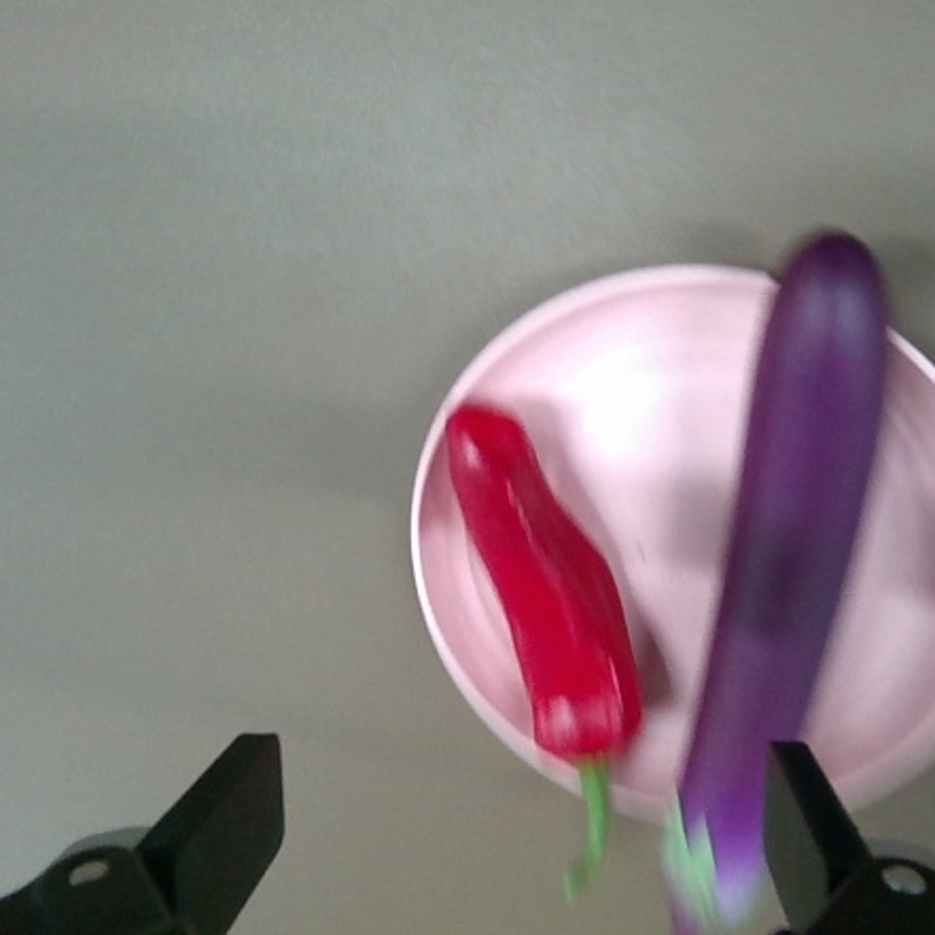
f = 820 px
<question>Fingertips: closer than 0.069 m to the purple eggplant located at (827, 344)? Return JSON.</question>
<answer>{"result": false}</answer>
<question>How much does the wrist need to advance for the fingertips to be even with the red chili pepper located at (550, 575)? I need it in meters. Return JSON.</question>
<answer>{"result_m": 0.103}</answer>
<question>What lateral and vertical jog brings the TCP onto the line toward the red chili pepper? I need it in meters. Return JSON. Positive means right and down.</question>
<answer>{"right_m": 0.002, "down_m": -0.023}</answer>
<question>Does the pink plate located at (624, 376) appear on the right-hand side relative to the gripper? Return JSON.</question>
<answer>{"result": true}</answer>
<question>Determine the axial distance between the fingertips and the pink plate. I need it in meters. Return JSON.</question>
<answer>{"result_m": 0.122}</answer>
